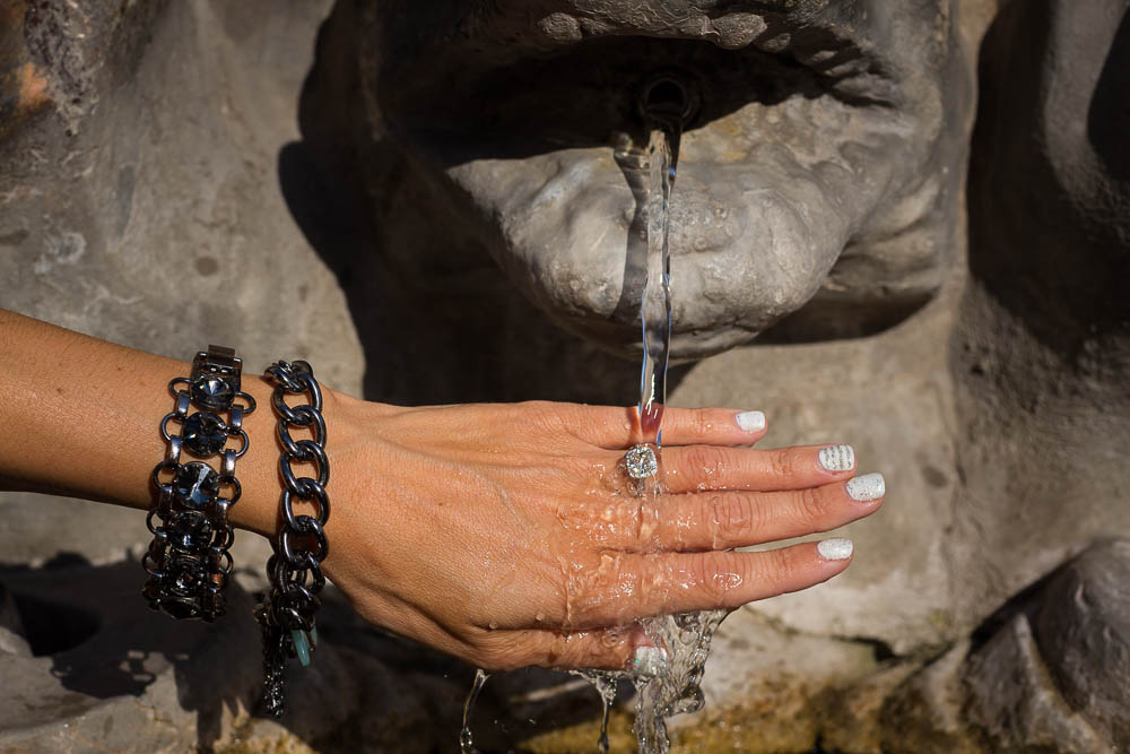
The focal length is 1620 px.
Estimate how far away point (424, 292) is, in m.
0.708
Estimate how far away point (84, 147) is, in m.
0.614
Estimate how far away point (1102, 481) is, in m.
0.672
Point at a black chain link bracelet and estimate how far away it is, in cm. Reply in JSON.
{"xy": [296, 531], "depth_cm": 51.6}
